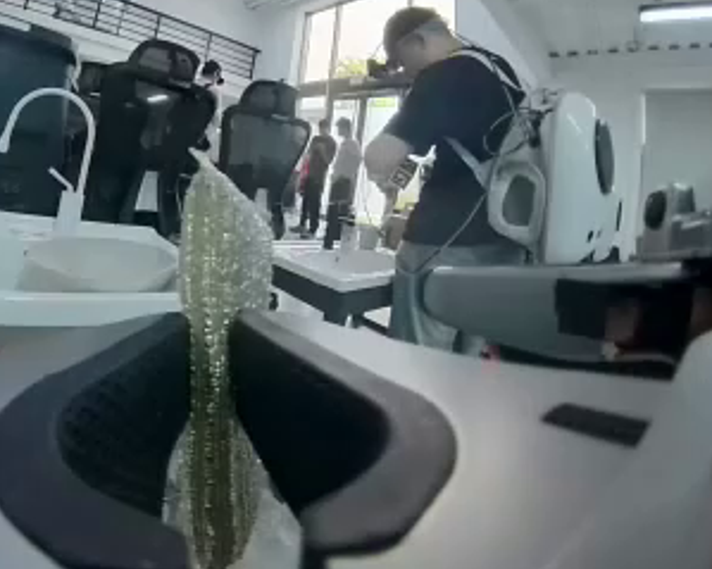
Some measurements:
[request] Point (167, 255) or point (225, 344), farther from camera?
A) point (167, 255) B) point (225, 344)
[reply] A
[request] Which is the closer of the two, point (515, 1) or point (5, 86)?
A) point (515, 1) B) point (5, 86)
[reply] B
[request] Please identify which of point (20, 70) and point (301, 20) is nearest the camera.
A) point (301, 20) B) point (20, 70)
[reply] B
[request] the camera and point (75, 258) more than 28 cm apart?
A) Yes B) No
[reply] A
